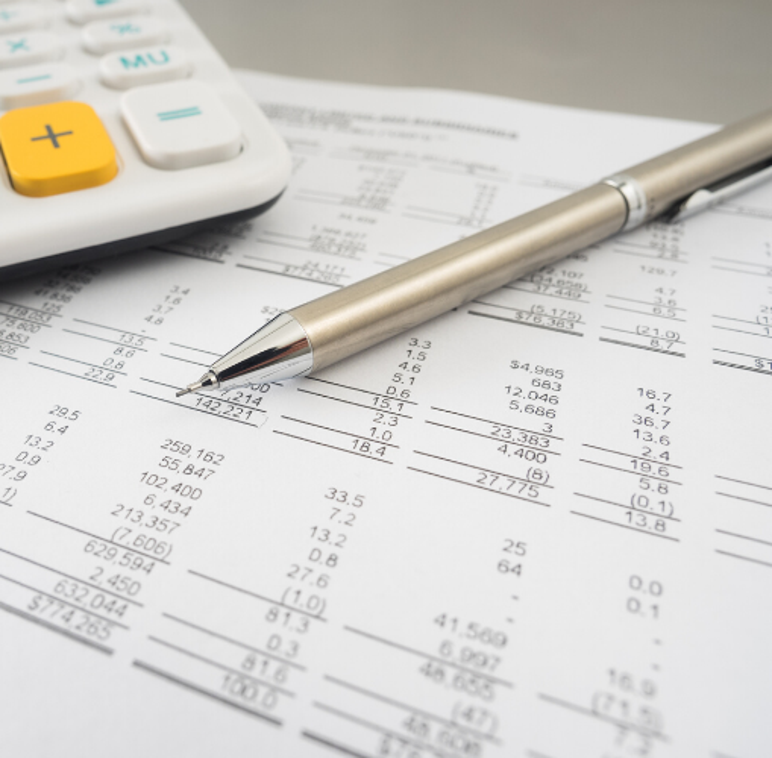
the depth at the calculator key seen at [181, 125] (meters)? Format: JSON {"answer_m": 0.153}
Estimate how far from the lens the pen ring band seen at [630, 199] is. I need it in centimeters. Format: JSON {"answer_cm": 15.9}
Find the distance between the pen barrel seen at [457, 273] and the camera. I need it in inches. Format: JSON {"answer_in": 5.7}
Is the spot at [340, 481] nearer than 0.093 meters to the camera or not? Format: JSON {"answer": false}
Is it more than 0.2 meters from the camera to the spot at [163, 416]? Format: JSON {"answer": false}
